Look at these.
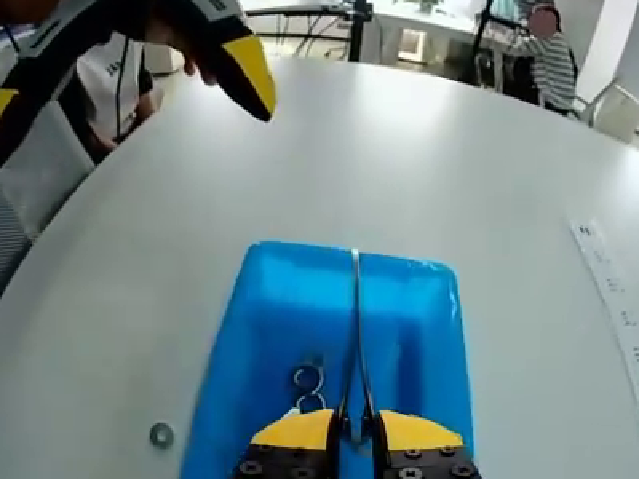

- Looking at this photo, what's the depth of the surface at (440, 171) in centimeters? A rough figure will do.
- 37 centimetres
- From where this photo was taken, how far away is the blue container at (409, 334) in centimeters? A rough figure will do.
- 21 centimetres
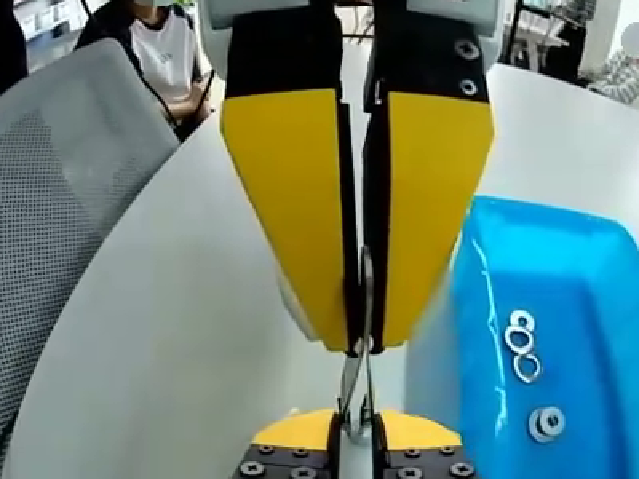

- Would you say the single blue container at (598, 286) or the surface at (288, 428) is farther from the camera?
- the single blue container at (598, 286)
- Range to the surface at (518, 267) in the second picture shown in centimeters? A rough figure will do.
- 19 centimetres
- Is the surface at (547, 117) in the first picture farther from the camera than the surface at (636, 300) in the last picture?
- yep
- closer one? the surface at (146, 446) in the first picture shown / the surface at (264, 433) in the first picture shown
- the surface at (264, 433) in the first picture shown
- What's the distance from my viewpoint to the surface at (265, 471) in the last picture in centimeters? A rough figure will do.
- 7 centimetres
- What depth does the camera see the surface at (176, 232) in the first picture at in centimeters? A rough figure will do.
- 27 centimetres
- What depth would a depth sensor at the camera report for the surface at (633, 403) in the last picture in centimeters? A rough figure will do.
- 11 centimetres
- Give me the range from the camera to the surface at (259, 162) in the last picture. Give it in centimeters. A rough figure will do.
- 6 centimetres
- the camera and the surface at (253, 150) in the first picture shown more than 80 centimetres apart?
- nope
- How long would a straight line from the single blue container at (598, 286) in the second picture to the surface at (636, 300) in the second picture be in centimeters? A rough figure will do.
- 4 centimetres
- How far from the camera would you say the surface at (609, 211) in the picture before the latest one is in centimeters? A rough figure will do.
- 35 centimetres
